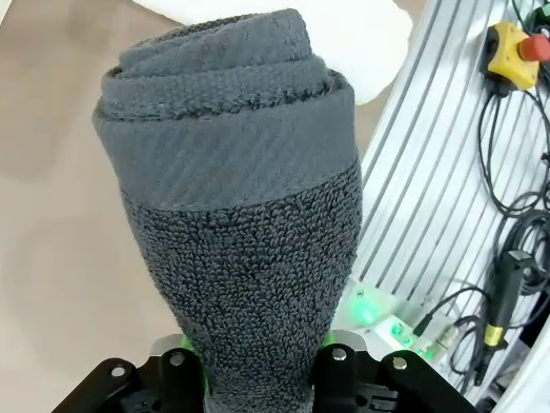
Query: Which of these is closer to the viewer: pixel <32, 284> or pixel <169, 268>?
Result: Pixel <169, 268>
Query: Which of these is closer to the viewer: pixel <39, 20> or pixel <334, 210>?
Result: Pixel <334, 210>
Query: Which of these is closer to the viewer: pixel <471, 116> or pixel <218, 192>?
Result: Pixel <218, 192>
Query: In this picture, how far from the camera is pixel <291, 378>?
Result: 11.4 centimetres
